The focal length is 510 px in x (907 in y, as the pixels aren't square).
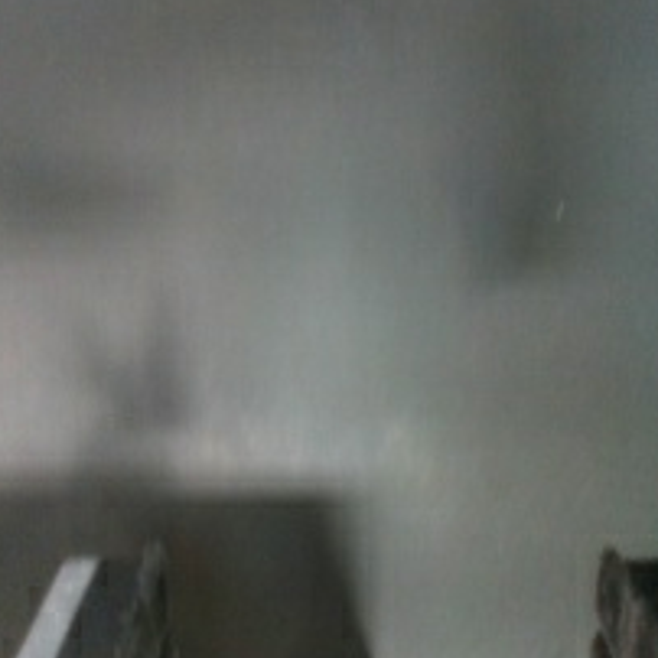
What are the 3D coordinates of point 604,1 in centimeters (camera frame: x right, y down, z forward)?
(4.6, -3.1, 8.5)

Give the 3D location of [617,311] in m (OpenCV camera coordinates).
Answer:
(0.059, -0.002, 0.104)

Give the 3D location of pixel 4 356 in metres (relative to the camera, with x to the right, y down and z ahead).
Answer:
(-0.053, 0.003, 0.086)

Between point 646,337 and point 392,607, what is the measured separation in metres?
0.064

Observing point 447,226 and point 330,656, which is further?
point 330,656

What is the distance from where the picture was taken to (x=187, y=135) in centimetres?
8.1

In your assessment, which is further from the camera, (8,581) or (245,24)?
(8,581)

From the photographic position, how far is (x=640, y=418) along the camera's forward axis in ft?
0.371

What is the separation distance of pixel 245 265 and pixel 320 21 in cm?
2.6

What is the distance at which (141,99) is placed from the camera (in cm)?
7.8

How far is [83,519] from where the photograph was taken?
0.097 m

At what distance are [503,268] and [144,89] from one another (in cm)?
6.5

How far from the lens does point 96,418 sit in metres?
0.092

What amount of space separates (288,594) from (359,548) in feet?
0.053

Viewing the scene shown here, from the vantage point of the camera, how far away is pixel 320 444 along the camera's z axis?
101 millimetres

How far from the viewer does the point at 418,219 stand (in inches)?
3.58

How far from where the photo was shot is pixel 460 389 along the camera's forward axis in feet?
0.337

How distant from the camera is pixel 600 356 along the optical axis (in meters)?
0.106

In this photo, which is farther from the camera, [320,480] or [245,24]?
[320,480]

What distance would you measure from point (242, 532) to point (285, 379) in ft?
0.070
